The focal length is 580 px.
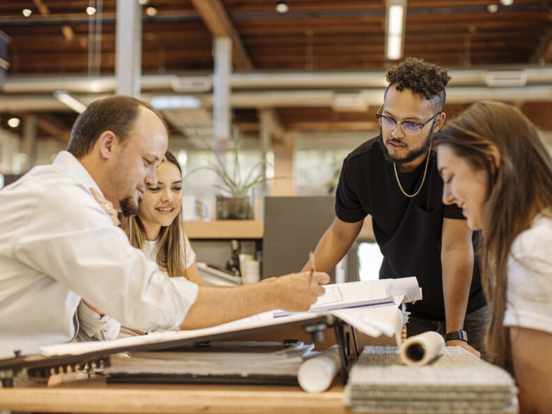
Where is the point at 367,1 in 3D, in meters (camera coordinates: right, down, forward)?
(1.17, -2.62, 7.38)

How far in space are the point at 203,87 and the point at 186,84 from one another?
25 centimetres

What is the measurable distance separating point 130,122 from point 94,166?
0.12 meters

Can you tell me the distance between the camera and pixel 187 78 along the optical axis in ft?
28.6

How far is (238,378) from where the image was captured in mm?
881

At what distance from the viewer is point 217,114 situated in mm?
8184

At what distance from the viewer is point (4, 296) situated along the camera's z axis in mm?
1050

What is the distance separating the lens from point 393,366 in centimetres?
86

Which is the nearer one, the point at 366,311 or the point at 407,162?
the point at 366,311

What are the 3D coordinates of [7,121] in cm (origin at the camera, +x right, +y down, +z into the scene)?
(-591, -190, 1282)

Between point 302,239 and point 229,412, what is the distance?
1637mm

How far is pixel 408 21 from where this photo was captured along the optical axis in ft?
26.1

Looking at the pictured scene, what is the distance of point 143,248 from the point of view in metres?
1.96

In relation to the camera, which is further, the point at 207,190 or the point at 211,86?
the point at 207,190

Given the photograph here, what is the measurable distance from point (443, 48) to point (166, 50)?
174 inches

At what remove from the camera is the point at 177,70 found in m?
10.4

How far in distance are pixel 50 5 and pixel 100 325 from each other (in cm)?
778

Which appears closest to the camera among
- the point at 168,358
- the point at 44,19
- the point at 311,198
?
the point at 168,358

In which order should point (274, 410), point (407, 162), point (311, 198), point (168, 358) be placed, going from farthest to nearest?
point (311, 198)
point (407, 162)
point (168, 358)
point (274, 410)

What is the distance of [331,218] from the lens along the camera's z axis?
7.89ft

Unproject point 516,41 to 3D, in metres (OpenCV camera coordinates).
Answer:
(3.65, -2.51, 8.80)

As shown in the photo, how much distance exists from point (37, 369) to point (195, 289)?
0.27 meters

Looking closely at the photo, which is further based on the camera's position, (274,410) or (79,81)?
(79,81)
